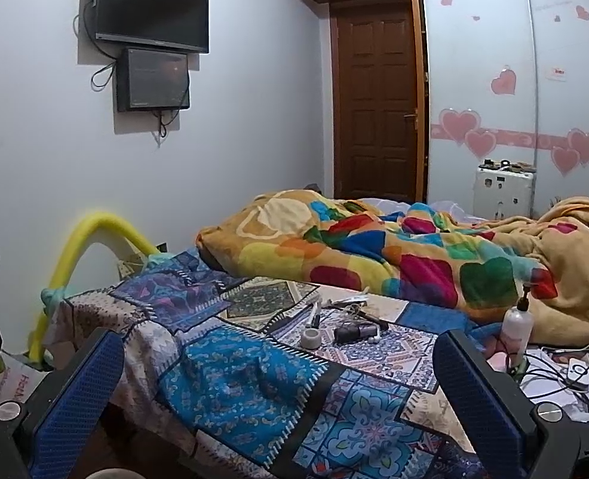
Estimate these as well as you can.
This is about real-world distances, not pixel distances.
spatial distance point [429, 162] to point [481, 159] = 1.2 feet
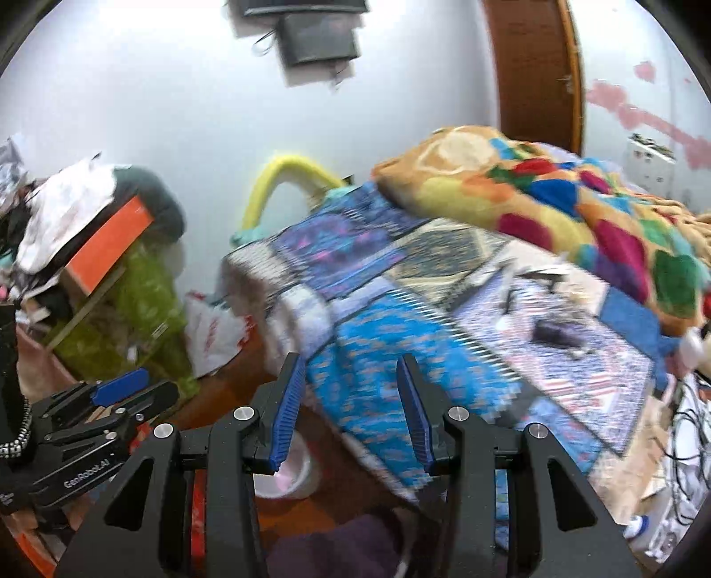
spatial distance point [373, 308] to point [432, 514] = 1.1 feet
